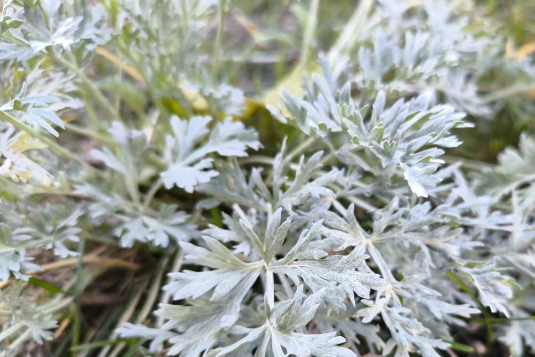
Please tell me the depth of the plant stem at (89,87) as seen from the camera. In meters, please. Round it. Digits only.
0.29
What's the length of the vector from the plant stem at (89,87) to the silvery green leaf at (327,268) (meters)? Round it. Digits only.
0.15
